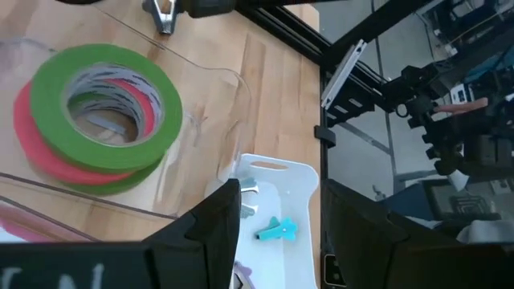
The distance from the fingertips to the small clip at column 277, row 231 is 26.2 cm.
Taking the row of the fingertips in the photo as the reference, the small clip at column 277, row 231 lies below it.
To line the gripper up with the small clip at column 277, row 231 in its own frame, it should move 1.4 cm right and 17.3 cm down.
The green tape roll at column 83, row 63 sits 22.3 cm from the gripper's fingertips.
